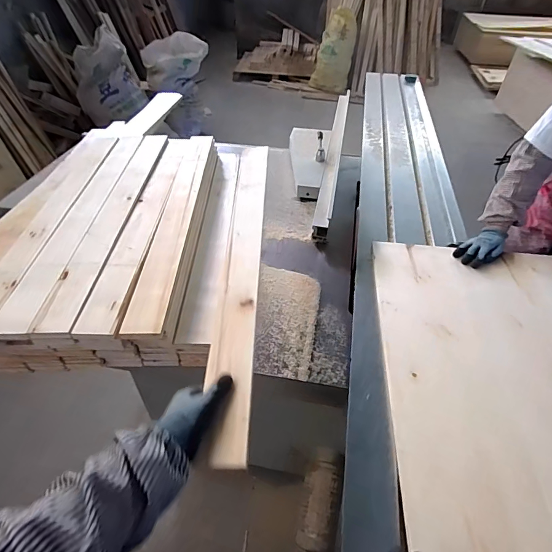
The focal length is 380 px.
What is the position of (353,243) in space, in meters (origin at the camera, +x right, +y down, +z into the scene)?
(0.208, -0.086, 1.008)

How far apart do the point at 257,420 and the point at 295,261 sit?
0.61 metres

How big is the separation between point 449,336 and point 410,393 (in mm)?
167

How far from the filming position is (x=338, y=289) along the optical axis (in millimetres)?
880

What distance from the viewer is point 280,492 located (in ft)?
3.79

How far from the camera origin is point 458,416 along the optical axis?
653 mm

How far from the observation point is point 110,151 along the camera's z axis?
1007mm

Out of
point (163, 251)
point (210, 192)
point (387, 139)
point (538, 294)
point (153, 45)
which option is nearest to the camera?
point (163, 251)

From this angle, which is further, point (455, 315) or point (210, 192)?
point (210, 192)

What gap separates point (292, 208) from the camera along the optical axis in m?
1.12

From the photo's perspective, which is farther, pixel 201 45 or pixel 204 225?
pixel 201 45

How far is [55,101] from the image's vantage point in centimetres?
183.4

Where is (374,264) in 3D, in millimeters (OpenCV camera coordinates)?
(249, -30, 948)

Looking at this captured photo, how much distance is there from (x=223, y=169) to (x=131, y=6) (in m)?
1.83

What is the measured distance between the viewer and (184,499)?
3.691 ft

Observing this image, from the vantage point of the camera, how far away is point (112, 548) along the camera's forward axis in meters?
0.37

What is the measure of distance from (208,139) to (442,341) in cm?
82.6

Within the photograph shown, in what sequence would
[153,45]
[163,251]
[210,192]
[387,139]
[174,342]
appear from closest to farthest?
[174,342] < [163,251] < [210,192] < [387,139] < [153,45]

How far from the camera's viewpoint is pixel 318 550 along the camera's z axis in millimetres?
887

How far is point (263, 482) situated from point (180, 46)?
235.6 cm

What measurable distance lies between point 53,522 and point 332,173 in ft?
3.42

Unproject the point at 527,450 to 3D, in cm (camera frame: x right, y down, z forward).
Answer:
(40.4, 28.0, 60.4)
